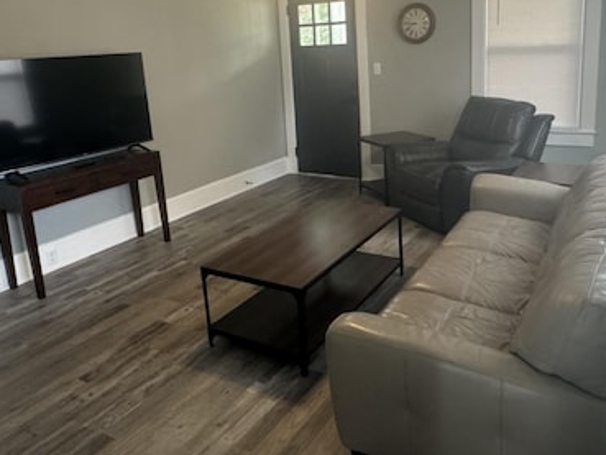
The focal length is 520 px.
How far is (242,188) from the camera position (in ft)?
18.0

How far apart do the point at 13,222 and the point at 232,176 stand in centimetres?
214

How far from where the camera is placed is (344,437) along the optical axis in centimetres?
190

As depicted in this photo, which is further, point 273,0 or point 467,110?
point 273,0

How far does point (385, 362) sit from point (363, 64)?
13.7ft

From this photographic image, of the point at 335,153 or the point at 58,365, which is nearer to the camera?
the point at 58,365

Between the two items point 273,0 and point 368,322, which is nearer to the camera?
point 368,322

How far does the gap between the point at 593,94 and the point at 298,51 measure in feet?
9.92

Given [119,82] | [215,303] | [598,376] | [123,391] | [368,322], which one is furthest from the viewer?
[119,82]

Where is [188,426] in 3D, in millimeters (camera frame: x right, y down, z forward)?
(-469, 810, 2316)

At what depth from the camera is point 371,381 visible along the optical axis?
5.68 ft

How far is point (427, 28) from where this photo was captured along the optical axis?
474 cm

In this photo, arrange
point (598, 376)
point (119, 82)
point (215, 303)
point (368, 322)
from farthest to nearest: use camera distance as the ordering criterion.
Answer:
point (119, 82)
point (215, 303)
point (368, 322)
point (598, 376)

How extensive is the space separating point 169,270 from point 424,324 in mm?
2245

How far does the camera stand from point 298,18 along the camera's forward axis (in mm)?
5456

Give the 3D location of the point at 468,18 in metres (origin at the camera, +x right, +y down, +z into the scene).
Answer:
(1.54, -1.94, 4.51)

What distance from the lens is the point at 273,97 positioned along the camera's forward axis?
18.8 ft

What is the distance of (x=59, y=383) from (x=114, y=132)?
1915 millimetres

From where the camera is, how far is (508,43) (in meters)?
4.42

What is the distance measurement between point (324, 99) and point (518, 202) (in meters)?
3.13

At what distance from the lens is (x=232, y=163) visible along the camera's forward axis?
210 inches

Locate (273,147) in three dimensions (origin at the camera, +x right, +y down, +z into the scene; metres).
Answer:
(-0.33, -0.94, 5.86)

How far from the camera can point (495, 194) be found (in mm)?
3038
